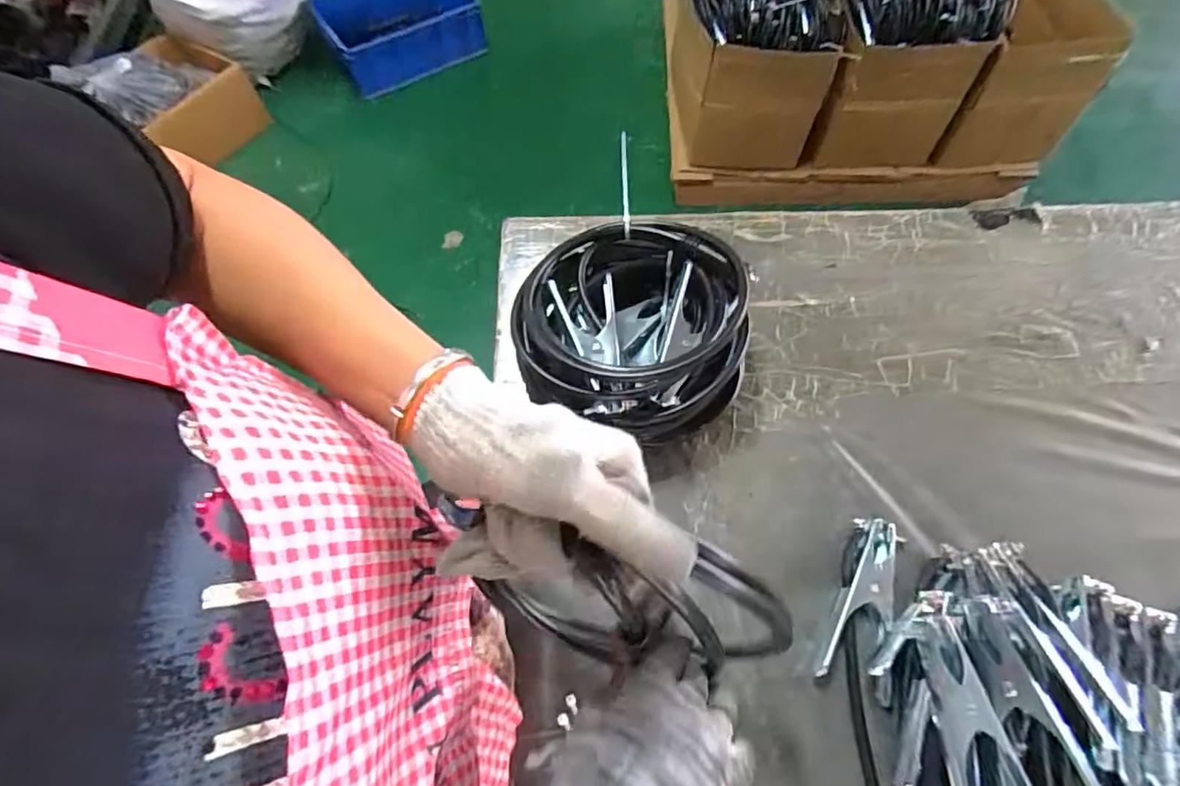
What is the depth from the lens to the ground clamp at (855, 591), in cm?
46.7
